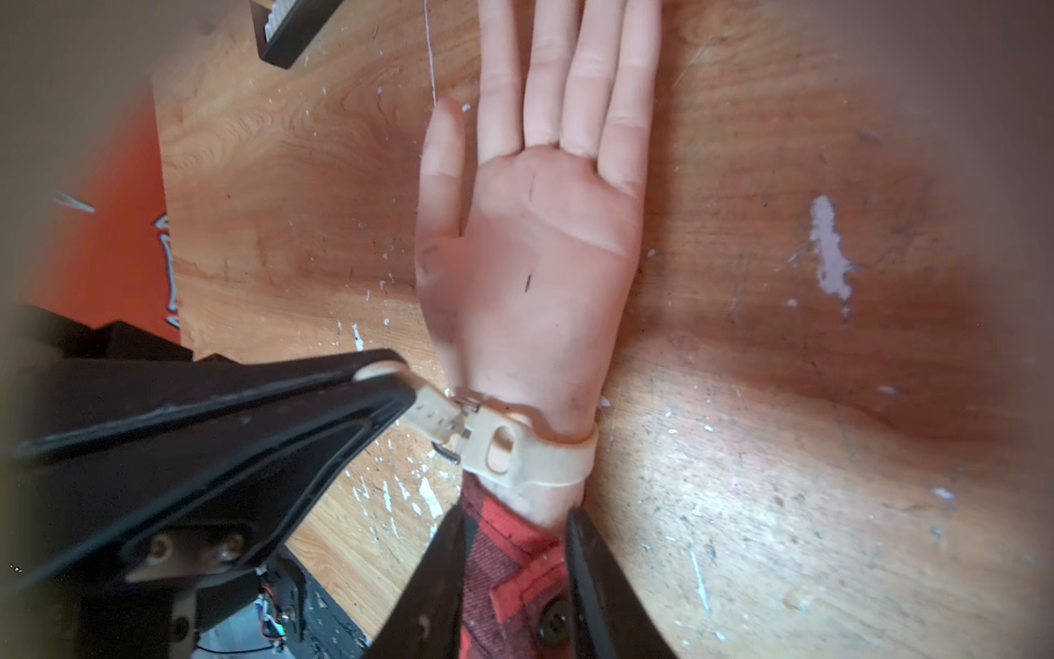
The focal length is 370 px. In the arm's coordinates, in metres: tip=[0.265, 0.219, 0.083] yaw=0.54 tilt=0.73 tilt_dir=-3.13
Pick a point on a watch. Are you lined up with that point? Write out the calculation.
Watch: pixel (530, 456)
Going straight down, the gripper lands at: (586, 471)
Error right in the picture ≈ -0.012 m
Error up in the picture ≈ 0.007 m
Picture right, in the arm's axes = (cos(yaw), sin(yaw)) = (cos(0.54), sin(0.54)) = (0.858, 0.514)
Picture up, in the arm's axes = (-sin(yaw), cos(yaw)) = (-0.514, 0.858)
Move = error right × picture right + error up × picture up = -0.012 × (0.858, 0.514) + 0.007 × (-0.514, 0.858) = (-0.014, 0.000) m
Target = tip + move = (0.265, 0.219) + (-0.014, 0.000) = (0.251, 0.219) m
Length of the move = √((-0.014)² + 0.000²) = 0.014 m
Lined up (within 0.02 m)? 0.014 < 0.02, so yes
